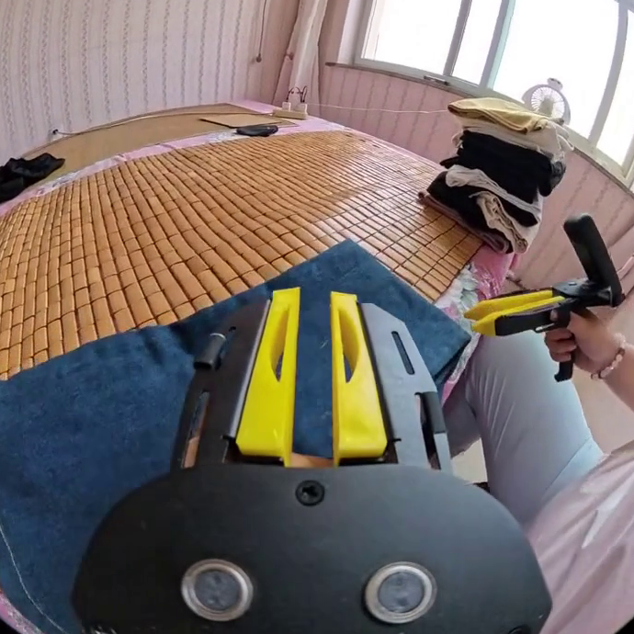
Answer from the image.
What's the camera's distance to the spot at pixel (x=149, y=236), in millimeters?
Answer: 394 millimeters
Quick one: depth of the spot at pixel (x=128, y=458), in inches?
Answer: 6.8 inches
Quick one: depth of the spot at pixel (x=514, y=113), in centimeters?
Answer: 38.0 centimeters
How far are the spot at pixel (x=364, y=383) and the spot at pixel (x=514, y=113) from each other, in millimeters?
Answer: 738 millimeters
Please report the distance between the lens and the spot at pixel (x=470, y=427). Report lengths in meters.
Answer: 0.484 meters
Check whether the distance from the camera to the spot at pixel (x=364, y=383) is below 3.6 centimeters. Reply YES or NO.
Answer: NO
